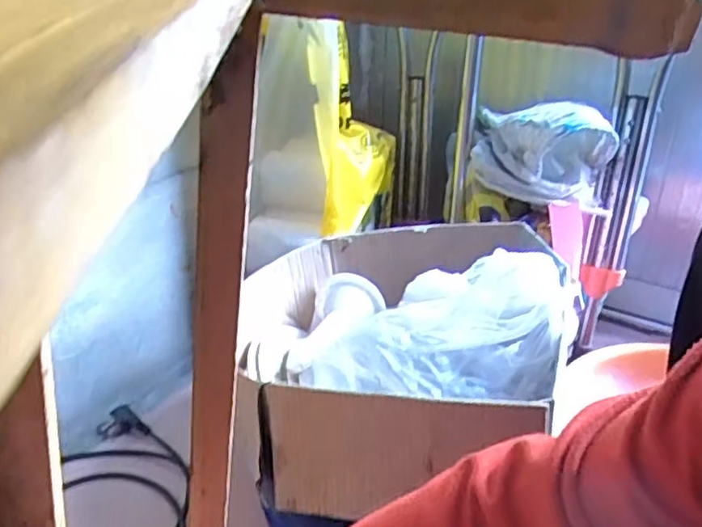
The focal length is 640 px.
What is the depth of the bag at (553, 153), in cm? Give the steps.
Endpoints: (471, 149), (618, 149)
Real span: about 20.9 cm
Apparent span = 618 - 471 = 147 px
Depth = focal length * real span / apparent span = 640 * 20.9 / 147 = 91.0 cm
